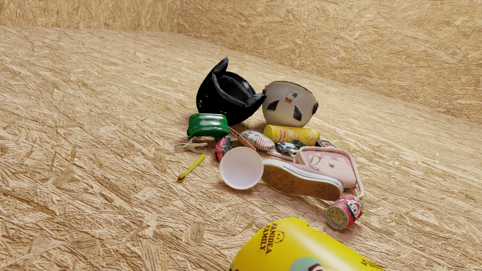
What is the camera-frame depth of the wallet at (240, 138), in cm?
118.5
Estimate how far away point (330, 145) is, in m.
1.24
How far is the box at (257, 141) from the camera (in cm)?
123.8
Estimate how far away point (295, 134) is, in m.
1.28
